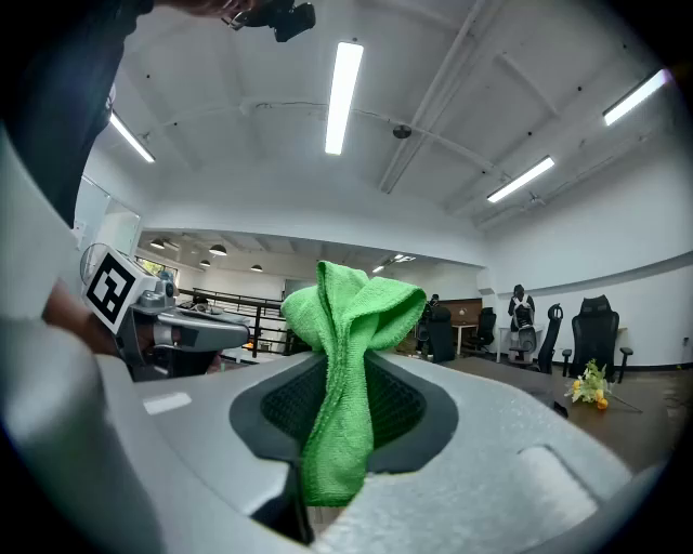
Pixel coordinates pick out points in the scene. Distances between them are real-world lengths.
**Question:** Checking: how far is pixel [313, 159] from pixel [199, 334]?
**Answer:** 327 cm.

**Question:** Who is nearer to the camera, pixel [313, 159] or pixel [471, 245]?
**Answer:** Pixel [313, 159].

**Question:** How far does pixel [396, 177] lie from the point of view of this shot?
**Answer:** 261 cm.

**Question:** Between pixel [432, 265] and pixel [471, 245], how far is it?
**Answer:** 234 cm.

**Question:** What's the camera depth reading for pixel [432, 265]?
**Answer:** 556 cm.

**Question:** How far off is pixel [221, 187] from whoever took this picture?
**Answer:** 258 cm.

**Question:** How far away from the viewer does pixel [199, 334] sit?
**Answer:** 13 cm.

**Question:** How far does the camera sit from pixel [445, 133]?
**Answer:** 172 cm.

